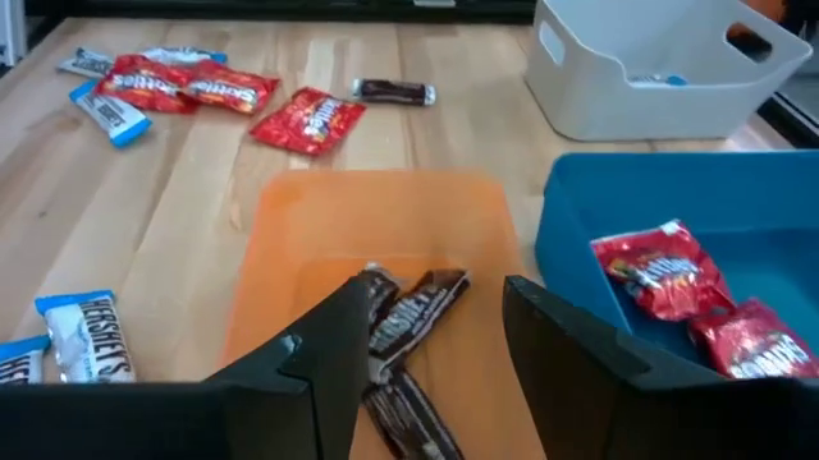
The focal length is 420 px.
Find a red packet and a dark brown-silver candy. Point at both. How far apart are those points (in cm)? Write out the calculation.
Red packet: pixel (223, 87), depth ≈ 37.0 cm
Dark brown-silver candy: pixel (419, 440), depth ≈ 18.6 cm
Difference across the image ≈ 27.9 cm
Depth difference = 37.0 - 18.6 = 18.4 cm
Straight-line distance = √(difference across the image² + depth difference²) = √(27.9² + 18.4²) = 33.4 cm
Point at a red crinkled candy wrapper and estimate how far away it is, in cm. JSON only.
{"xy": [655, 260], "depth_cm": 25.7}
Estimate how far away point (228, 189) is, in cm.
30.2
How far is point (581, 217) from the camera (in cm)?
27.7
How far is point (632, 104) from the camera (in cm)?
33.2
